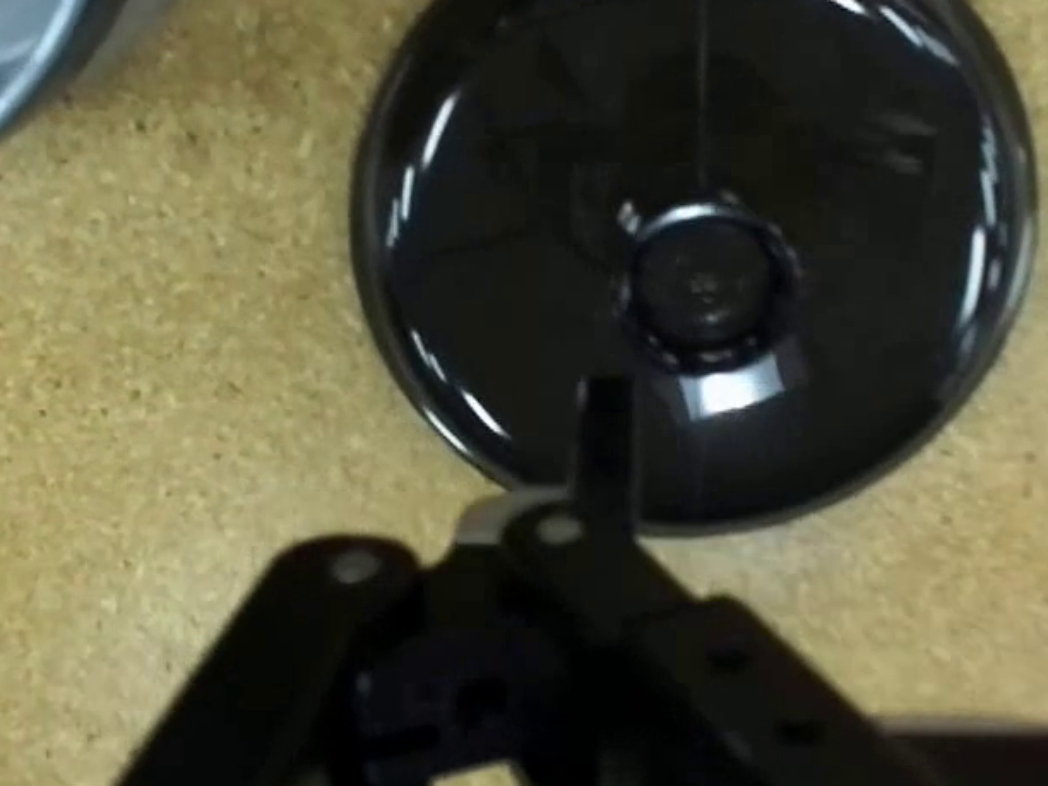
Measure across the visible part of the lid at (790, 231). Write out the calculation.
Actual size ≈ 12.2 cm
Opposite edges: (376, 105), (1018, 301)
Size in the image = √((1018 - 376)² + (301 - 105)²) = 671 px
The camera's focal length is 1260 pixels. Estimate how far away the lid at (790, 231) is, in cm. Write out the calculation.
Depth = focal length · actual size / size in the image = 1260 · 12.2 / 671 = 22.9 cm
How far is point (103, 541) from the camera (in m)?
0.253
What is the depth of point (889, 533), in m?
0.258
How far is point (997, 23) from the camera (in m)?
0.222
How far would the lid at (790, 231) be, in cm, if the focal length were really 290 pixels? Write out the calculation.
Depth = focal length · actual size / size in the image = 290 · 12.2 / 671 = 5.3 cm
